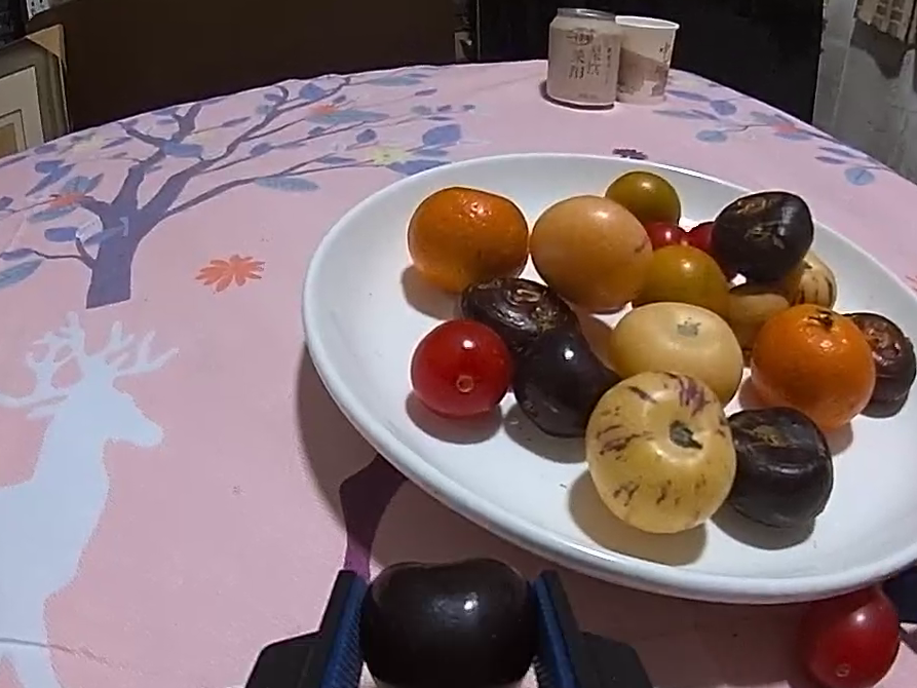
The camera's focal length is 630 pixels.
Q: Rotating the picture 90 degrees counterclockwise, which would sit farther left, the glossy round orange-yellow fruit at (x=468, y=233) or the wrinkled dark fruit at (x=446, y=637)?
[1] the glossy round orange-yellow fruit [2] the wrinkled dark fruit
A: 1
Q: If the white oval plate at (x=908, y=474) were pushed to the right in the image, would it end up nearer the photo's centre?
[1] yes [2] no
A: 2
